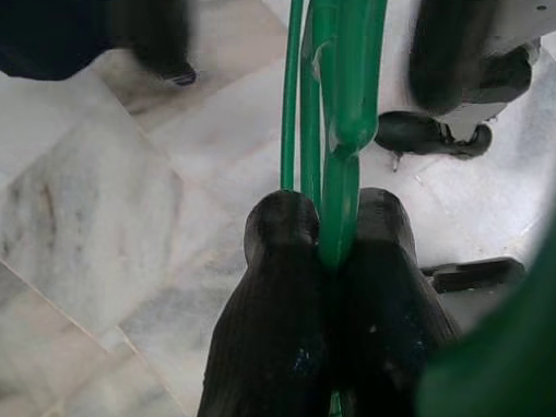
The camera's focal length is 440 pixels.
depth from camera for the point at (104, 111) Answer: 0.758 m
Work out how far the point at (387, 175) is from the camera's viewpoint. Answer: 0.688 m
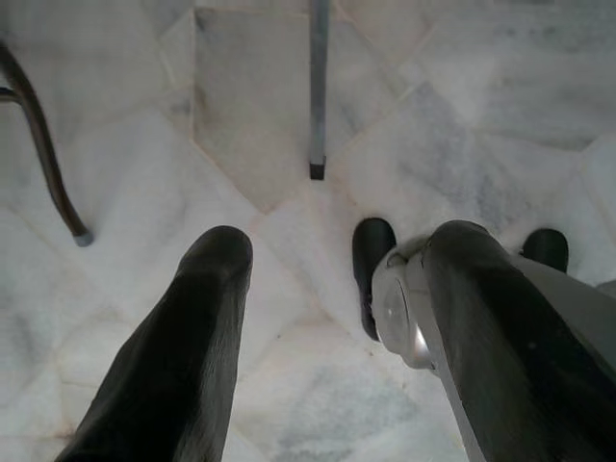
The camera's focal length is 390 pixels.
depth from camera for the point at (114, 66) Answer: 0.590 m
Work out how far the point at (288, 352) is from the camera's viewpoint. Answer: 0.610 m
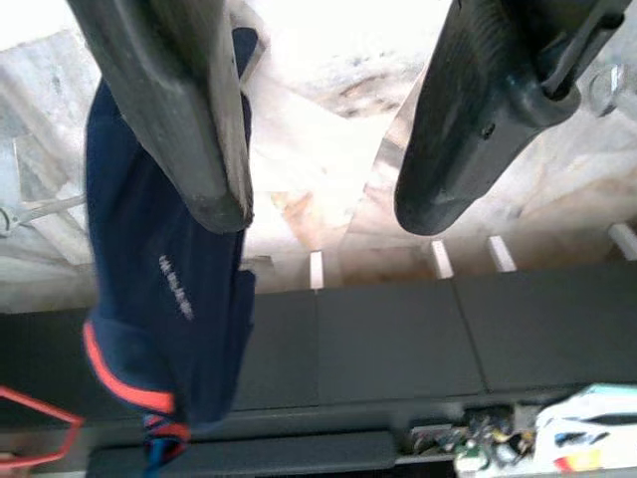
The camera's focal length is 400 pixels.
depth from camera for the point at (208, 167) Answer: 0.070 m
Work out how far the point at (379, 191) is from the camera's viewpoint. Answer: 1.159 m
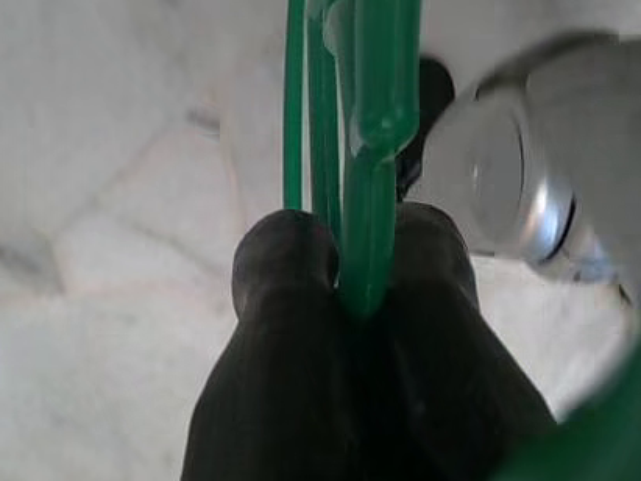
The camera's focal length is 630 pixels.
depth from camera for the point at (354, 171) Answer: 0.070 m
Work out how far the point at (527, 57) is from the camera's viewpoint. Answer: 0.285 m
